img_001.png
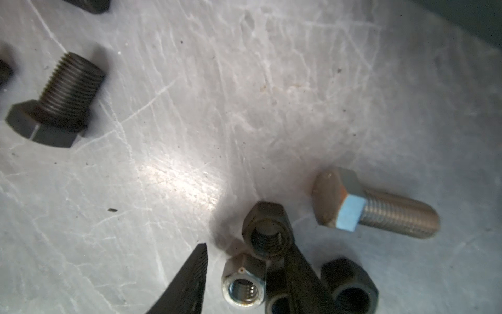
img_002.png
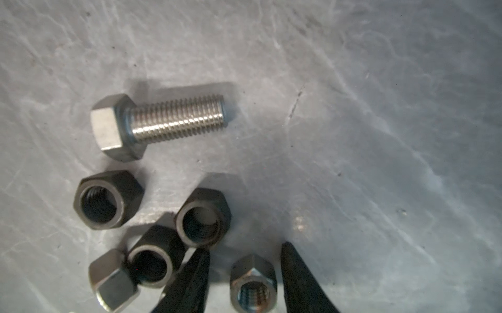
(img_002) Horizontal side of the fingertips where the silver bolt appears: left
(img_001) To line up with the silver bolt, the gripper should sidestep right.
